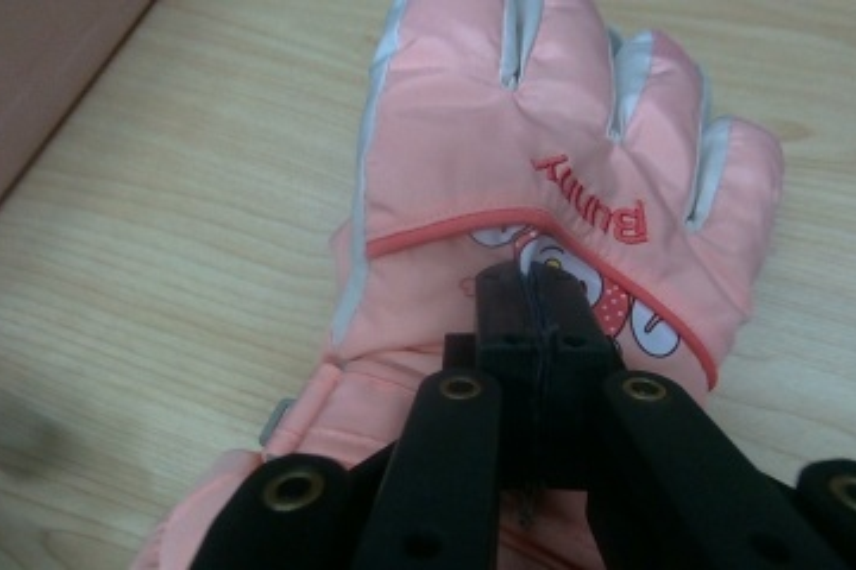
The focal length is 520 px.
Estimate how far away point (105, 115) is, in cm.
23.2
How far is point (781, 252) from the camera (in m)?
0.181
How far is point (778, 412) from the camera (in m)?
0.162
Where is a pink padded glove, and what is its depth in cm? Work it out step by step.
Pixel: (545, 153)
Edges: (355, 208), (744, 318)
Apparent span = √((744 - 355)² + (318 - 208)²) = 404 px
True span ≈ 9.2 cm
Depth = focal length · true span / apparent span = 520 · 9.2 / 404 = 11.8 cm
